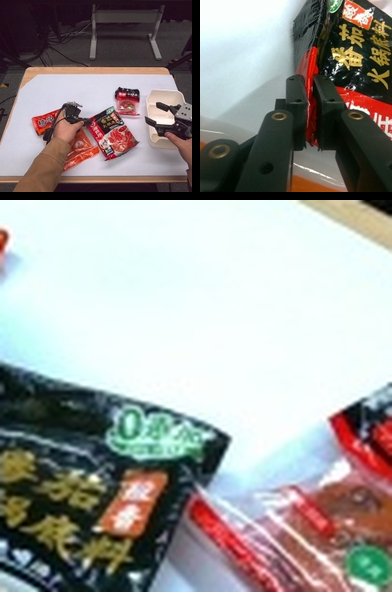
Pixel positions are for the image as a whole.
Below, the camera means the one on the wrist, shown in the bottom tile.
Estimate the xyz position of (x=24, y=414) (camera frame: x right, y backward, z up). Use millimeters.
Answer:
(-69, -333, -7)

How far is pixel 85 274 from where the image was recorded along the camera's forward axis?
44.9 centimetres

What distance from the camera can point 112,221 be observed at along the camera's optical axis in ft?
1.63

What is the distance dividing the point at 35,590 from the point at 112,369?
15.3cm

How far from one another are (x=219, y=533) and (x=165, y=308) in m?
0.16

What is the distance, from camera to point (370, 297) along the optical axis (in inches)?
18.48

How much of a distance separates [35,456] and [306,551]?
10.6cm

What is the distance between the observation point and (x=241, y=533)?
1.005 feet

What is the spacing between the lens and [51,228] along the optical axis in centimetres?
48.1

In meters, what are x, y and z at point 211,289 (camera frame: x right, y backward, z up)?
(0.008, -0.453, 0.059)

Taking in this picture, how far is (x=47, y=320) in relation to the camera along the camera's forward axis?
16.32 inches

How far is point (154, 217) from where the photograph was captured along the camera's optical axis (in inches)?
19.98

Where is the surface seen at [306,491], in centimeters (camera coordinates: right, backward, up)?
(4.2, -32.1, -3.6)

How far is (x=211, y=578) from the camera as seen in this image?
308 mm

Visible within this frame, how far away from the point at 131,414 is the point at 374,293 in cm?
20.6

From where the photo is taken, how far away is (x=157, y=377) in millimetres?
391
